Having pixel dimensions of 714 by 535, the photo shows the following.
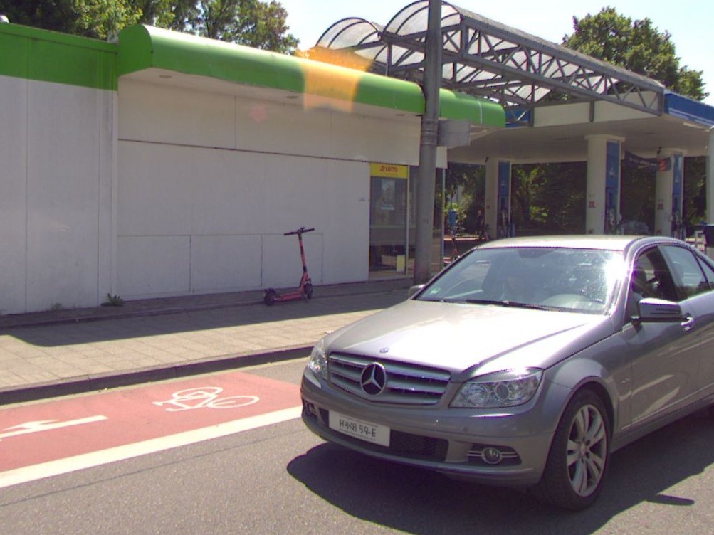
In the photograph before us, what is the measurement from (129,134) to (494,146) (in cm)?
2950

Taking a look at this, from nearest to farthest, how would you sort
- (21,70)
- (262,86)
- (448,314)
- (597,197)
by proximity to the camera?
1. (448,314)
2. (21,70)
3. (262,86)
4. (597,197)

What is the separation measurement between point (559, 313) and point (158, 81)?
8.05m

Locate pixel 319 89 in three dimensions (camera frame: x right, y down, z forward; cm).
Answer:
(-64, -285, 1172)

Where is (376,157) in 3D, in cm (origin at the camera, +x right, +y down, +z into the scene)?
(37, -220, 1485)

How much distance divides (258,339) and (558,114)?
2151 cm

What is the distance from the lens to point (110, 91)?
31.9ft

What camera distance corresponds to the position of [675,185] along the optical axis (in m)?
36.6

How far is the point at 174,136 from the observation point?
10.9 metres

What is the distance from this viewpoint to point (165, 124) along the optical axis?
10.7m

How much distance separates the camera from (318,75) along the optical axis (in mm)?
11690

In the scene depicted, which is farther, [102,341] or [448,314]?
[102,341]

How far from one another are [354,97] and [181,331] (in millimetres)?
5555

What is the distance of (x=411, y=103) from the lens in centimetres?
1367

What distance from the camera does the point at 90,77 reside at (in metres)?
9.45

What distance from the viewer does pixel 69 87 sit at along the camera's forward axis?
920 cm

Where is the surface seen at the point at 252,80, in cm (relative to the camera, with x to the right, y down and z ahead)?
(-161, -278, 1064)

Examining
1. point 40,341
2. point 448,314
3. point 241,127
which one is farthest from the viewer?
point 241,127

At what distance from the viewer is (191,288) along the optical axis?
11.4 metres

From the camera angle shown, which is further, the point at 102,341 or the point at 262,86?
the point at 262,86

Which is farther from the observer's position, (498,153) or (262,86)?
(498,153)

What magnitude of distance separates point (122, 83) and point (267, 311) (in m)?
3.98

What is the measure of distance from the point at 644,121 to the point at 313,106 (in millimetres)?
18099
